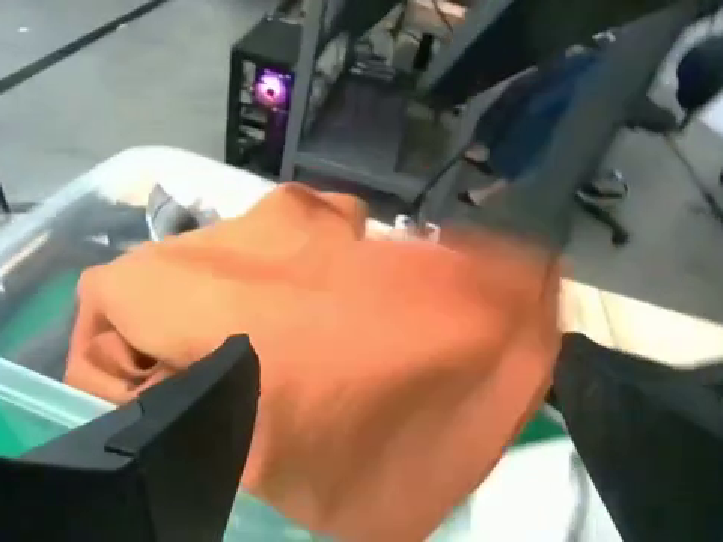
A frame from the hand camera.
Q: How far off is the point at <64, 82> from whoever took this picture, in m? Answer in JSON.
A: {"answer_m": 2.251}
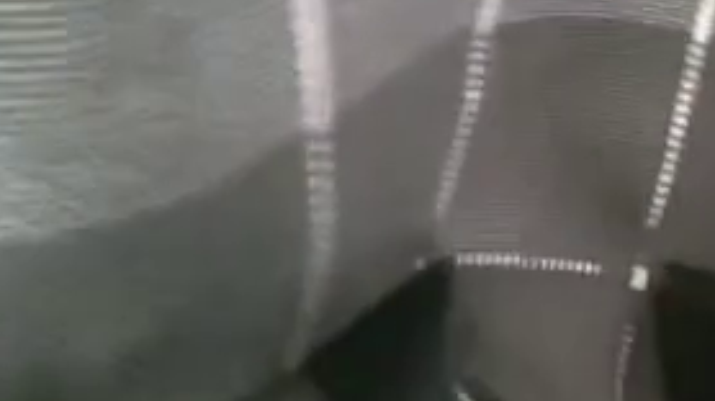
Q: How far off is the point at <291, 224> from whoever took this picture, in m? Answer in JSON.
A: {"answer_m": 0.092}
